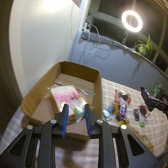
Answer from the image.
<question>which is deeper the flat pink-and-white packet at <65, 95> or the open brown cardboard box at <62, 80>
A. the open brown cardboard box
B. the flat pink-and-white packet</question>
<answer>A. the open brown cardboard box</answer>
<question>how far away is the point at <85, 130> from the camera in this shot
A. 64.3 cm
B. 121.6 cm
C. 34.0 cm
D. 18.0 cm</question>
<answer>D. 18.0 cm</answer>
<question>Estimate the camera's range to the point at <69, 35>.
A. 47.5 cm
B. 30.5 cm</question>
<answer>A. 47.5 cm</answer>
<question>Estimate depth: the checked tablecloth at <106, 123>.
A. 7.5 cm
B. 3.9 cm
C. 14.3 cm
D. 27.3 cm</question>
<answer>A. 7.5 cm</answer>
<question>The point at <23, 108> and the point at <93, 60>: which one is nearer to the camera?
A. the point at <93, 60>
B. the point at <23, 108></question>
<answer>B. the point at <23, 108></answer>
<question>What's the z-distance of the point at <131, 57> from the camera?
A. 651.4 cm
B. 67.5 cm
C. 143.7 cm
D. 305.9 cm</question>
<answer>B. 67.5 cm</answer>
